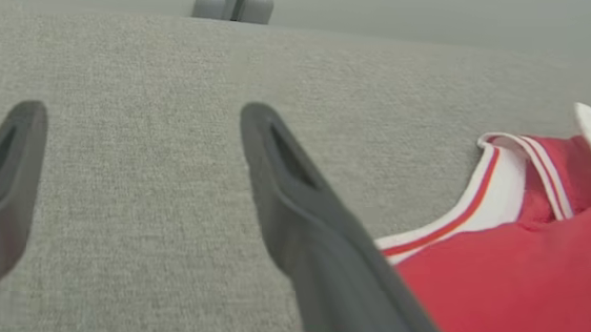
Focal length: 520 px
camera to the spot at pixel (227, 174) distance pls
23.0 cm
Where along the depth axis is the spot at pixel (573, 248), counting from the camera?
24.4 cm
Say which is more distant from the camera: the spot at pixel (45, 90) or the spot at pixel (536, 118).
The spot at pixel (536, 118)
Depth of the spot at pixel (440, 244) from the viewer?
22.8 cm
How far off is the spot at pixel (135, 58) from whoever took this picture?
27.2 cm
